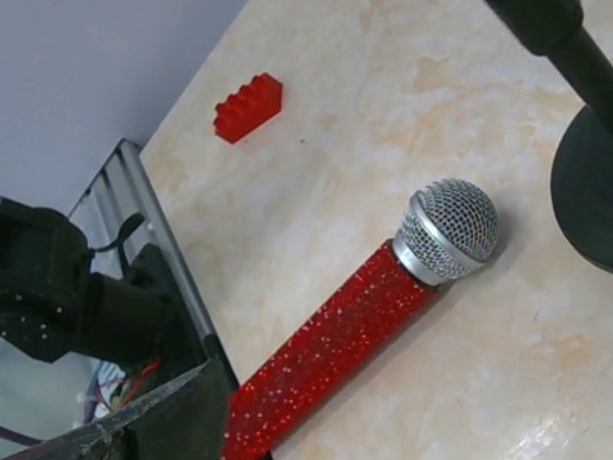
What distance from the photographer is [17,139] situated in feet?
2.53

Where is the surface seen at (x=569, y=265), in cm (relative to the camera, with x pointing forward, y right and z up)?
(30.8, 12.8, -1.7)

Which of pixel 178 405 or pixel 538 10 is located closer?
pixel 178 405

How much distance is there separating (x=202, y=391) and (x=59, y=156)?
0.71 meters

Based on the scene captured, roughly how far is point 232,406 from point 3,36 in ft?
1.61

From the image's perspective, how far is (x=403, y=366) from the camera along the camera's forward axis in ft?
1.19

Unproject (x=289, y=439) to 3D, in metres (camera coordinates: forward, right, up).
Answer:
(0.408, -0.010, -0.128)

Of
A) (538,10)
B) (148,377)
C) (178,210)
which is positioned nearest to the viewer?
(538,10)

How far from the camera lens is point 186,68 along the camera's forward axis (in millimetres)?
788

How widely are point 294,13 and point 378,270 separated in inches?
14.16

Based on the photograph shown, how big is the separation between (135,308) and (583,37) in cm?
40.0

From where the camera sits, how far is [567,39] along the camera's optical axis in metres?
0.23

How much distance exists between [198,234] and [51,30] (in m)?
0.28

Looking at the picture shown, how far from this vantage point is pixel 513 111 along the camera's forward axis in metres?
0.38

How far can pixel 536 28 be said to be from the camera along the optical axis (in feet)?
0.72

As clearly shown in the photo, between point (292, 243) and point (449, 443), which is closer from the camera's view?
point (449, 443)

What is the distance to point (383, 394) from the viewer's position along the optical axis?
1.199 ft

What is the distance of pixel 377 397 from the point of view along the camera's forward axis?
367mm

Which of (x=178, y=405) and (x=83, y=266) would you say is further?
(x=83, y=266)

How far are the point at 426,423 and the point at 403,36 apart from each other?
0.29 m

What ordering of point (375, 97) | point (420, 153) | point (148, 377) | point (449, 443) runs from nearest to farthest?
point (449, 443) → point (420, 153) → point (375, 97) → point (148, 377)

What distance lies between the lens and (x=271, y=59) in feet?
2.07

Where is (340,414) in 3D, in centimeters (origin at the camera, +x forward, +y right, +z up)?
(38.4, 2.0, -10.7)
